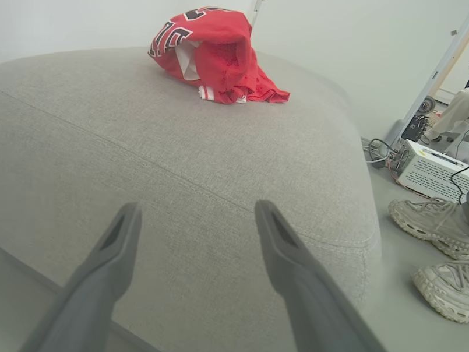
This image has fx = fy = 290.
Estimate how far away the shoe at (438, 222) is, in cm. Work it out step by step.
Real span ≈ 14.3 cm
Edge pixels: (429, 240), (451, 201)
Span in pixels = √((451 − 429)² + (240 − 201)²) = 45 px
Depth = focal length × real span / span in pixels = 290 × 14.3 / 45 = 92.2 cm
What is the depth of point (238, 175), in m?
0.278
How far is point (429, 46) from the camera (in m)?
1.111
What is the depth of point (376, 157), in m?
1.346
